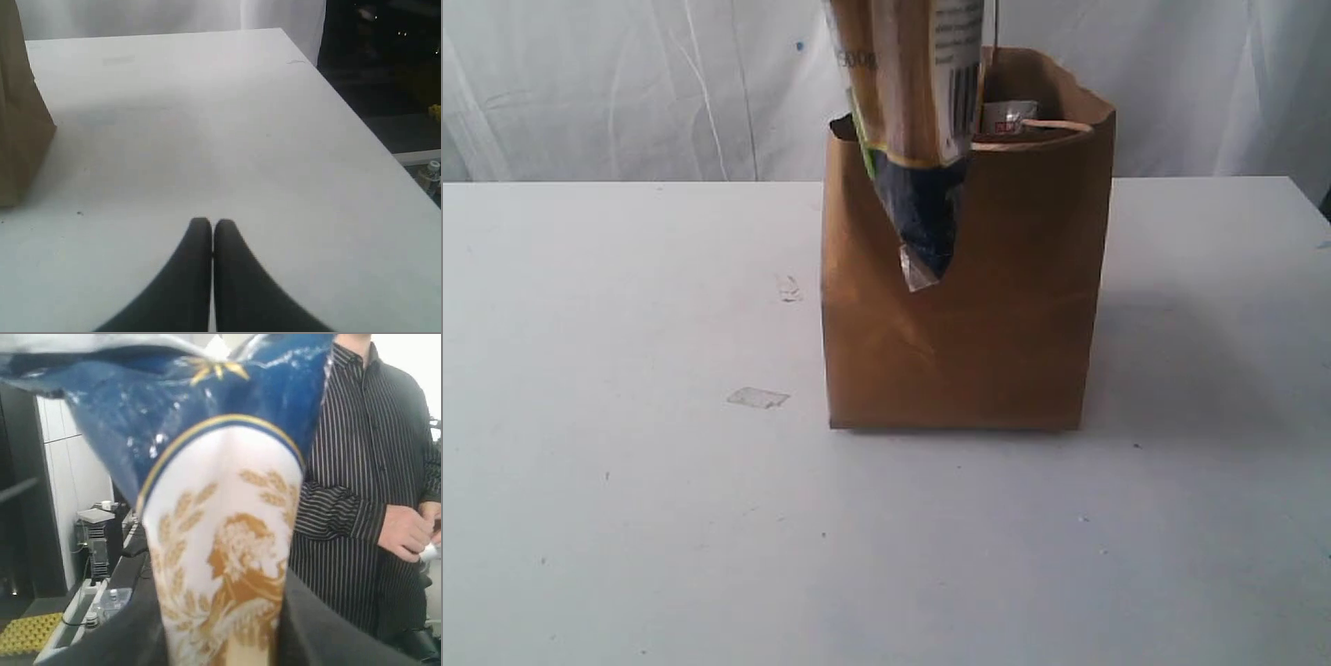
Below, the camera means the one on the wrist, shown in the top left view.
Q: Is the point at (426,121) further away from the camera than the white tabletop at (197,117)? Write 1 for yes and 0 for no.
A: 1
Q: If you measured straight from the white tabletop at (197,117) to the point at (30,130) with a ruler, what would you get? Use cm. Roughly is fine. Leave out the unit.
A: 19
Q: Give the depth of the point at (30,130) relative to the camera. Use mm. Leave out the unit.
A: 375
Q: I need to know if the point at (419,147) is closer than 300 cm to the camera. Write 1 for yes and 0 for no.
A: 1
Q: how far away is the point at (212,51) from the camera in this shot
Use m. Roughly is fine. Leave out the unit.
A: 0.63
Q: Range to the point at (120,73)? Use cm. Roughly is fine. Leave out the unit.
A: 56
